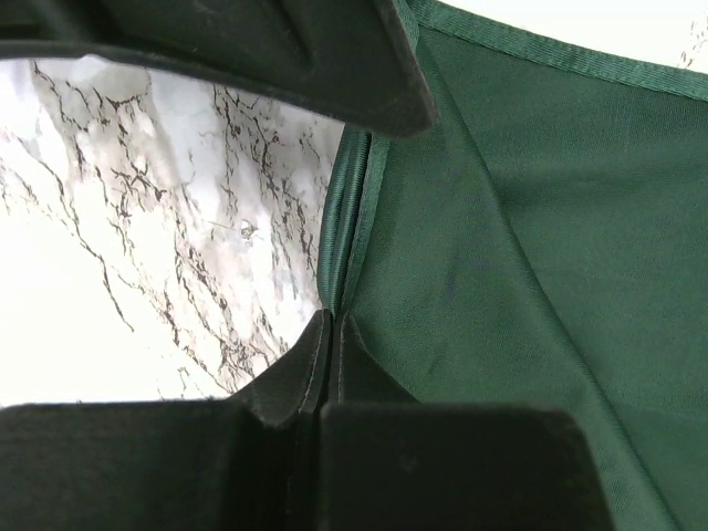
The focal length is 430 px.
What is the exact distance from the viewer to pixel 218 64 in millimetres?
98

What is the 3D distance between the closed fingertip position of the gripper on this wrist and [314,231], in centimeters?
4.6

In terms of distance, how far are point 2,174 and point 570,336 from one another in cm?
25.4

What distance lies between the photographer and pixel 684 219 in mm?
155

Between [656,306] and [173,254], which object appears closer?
[656,306]

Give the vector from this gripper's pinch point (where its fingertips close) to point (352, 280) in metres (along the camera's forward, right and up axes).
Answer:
(0.025, 0.005, 0.015)

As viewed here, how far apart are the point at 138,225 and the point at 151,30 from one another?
113mm

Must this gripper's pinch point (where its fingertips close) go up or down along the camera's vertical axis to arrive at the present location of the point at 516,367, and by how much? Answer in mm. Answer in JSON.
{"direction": "down", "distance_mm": 19}

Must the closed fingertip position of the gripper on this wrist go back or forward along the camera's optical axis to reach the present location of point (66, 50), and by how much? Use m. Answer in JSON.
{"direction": "back", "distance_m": 0.063}

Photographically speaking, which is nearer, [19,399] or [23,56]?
[23,56]

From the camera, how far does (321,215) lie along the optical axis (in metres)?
0.176

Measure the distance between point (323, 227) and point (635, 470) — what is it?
0.508 ft

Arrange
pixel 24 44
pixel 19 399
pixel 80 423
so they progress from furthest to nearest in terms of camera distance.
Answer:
1. pixel 19 399
2. pixel 24 44
3. pixel 80 423

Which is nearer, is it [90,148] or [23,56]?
[23,56]

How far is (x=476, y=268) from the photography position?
0.167 metres

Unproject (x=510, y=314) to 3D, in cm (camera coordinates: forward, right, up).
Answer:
(16.7, 5.9, -1.7)

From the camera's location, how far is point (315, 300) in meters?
0.180

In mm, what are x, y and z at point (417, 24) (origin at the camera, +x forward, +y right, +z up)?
(159, 22, 91)

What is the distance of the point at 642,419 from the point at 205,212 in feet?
0.638

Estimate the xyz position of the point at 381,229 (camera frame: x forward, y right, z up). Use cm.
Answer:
(17.2, 1.0, 1.6)

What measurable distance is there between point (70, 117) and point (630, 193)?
229 mm

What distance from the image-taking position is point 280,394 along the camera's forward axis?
0.263 feet

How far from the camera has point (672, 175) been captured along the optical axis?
0.153 m

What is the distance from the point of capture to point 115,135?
0.184 meters

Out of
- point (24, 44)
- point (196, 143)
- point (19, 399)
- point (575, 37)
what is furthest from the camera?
point (19, 399)

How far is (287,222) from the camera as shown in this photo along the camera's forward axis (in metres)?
0.178

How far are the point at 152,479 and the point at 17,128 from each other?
22.4 cm
